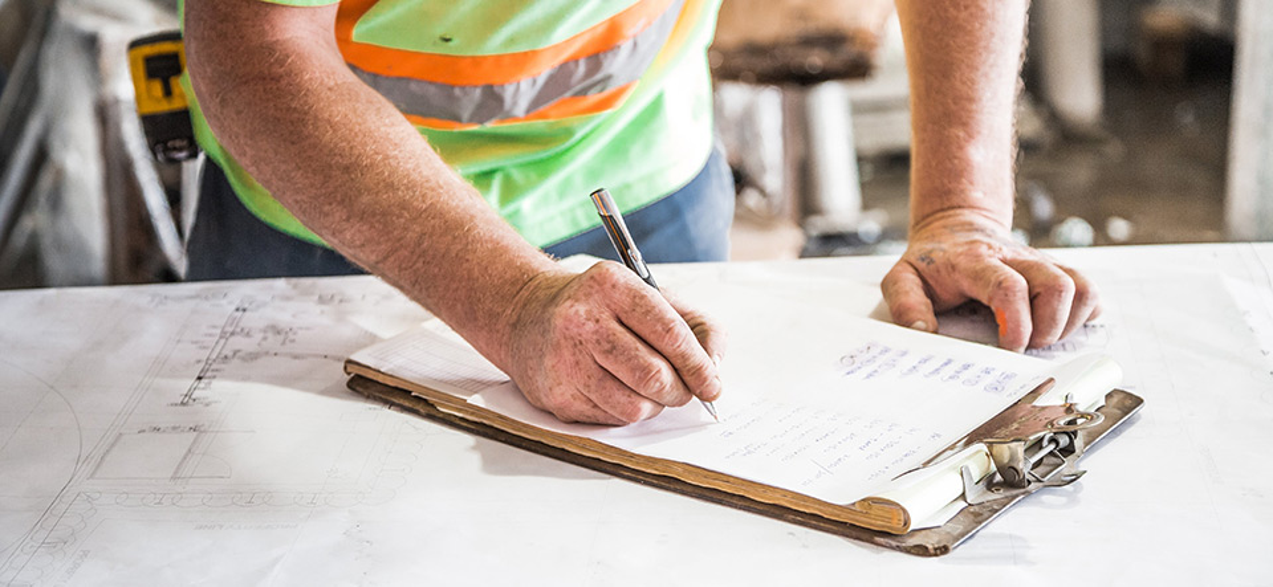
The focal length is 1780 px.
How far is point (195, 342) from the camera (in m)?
0.982
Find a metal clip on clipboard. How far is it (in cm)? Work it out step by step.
Position in the image: (1027, 448)
Opposite edges: (923, 465), (1099, 412)
Size in pixels = sqrt((1099 - 923)**2 + (465 - 412)**2) = 184 px
Physical size ~ 8.1 cm
Depth = focal length * physical size / size in pixels = 1780 * 8.1 / 184 = 78.4 cm
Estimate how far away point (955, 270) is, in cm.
96.2
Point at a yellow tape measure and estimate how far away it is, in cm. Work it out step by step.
Position in the image: (162, 94)
Opposite edges: (151, 35), (174, 160)
Size in pixels = sqrt((174 - 151)**2 + (160 - 35)**2) = 127 px
Physical size ~ 8.0 cm
Depth = focal length * physical size / size in pixels = 1780 * 8.0 / 127 = 112.1 cm
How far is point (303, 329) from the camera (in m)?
0.993
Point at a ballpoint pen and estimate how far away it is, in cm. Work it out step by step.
Position in the image: (629, 249)
Opposite edges: (597, 191), (719, 419)
Size in pixels = sqrt((719 - 597)**2 + (419 - 191)**2) = 259 px
Physical size ~ 12.8 cm
Depth = focal length * physical size / size in pixels = 1780 * 12.8 / 259 = 88.0 cm
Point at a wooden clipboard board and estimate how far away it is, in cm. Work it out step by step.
Position in the image: (787, 514)
Opposite edges: (349, 382), (1131, 415)
Size in pixels = sqrt((1131 - 349)**2 + (415 - 382)**2) = 783 px
Physical size ~ 34.2 cm
Depth = focal length * physical size / size in pixels = 1780 * 34.2 / 783 = 77.7 cm
